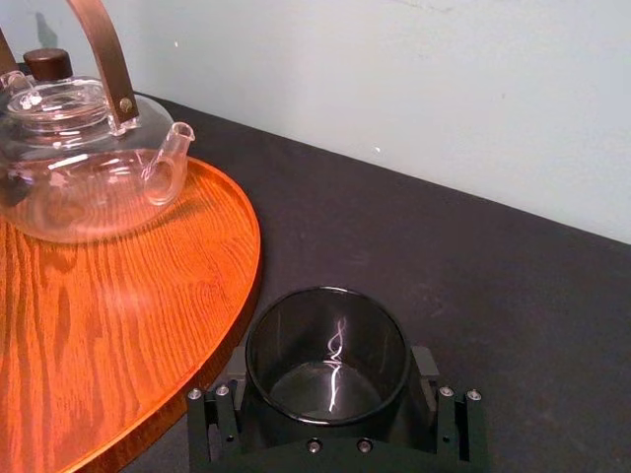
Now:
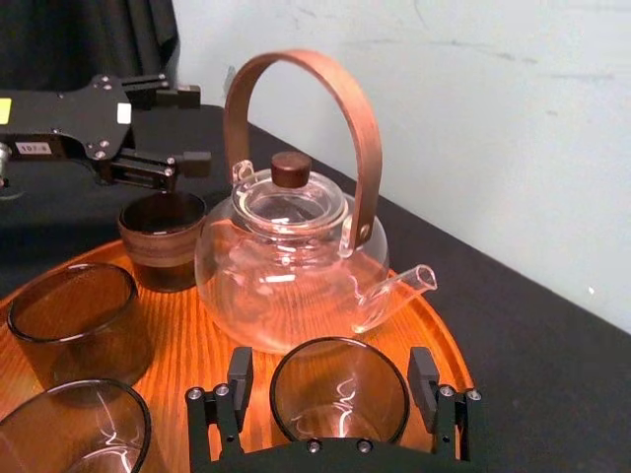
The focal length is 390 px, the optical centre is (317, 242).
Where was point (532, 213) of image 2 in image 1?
[319, 92]
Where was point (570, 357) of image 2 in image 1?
[354, 196]
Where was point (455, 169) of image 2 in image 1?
[255, 69]
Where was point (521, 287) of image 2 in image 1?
[323, 158]
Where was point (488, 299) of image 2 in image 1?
[294, 171]
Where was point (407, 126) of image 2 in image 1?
[207, 37]
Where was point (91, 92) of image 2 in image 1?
out of view
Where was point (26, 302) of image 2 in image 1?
out of view
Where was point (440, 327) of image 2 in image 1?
[238, 193]
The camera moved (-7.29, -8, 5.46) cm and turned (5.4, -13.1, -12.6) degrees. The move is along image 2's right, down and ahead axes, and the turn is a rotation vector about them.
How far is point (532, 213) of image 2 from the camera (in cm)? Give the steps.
In image 1: (319, 92)
Lens distortion: small
Without the rotation = (319, 92) rotated by (-5.4, 13.1, 12.6) degrees = (437, 142)
Parallax in x = 437 − 532 = -95 px
Pixels from centre = 437 − 317 = 120 px
Depth = (focal length × move right − pixels from centre × move ahead) / parallax = (390 × (-7.29) − 120 × 5.46) / (-95) = (-2843.1 − 655.2) / (-95) = -3498.3 / (-95) = 36.8 cm
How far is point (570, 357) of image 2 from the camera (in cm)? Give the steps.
In image 1: (354, 196)
Lens distortion: small
Without the rotation = (354, 196) rotated by (-5.4, 13.1, 12.6) degrees = (452, 251)
Parallax in x = 452 − 570 = -118 px
Pixels from centre = 452 − 317 = 135 px
Depth = (focal length × move right − pixels from centre × move ahead) / parallax = (390 × (-7.29) − 135 × 5.46) / (-118) = (-2843.1 − 737.1) / (-118) = -3580.2 / (-118) = 30.3 cm
